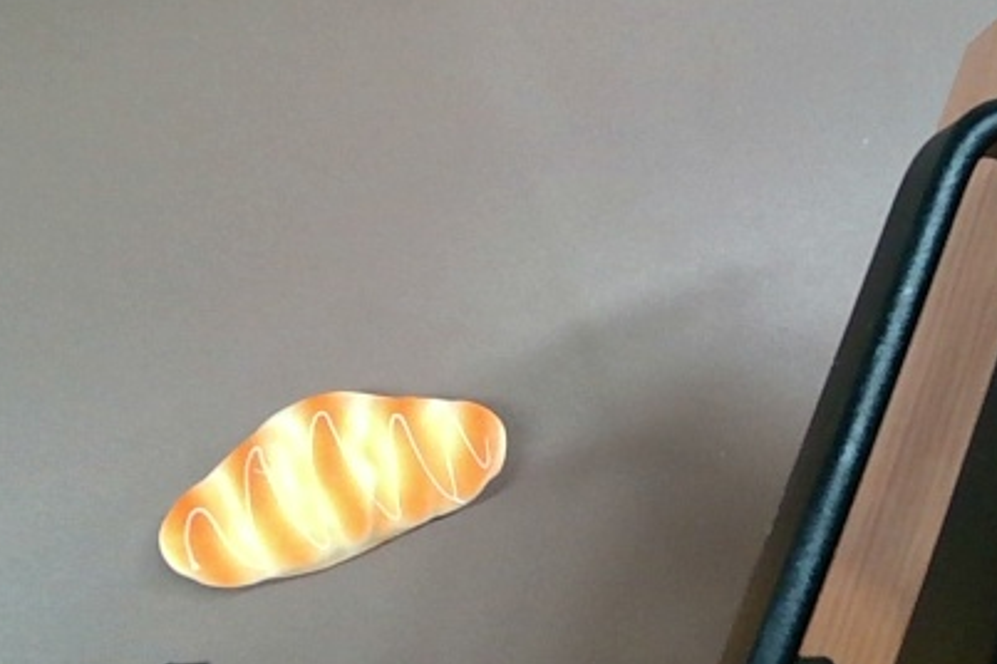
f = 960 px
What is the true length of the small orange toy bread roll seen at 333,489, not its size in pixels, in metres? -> 0.130 metres
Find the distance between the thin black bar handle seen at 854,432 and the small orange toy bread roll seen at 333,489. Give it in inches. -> 9.9 inches
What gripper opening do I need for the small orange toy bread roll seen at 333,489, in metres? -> 0.062 metres
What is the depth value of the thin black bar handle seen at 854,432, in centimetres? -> 14.3 centimetres
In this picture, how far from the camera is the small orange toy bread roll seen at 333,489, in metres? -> 0.354 metres
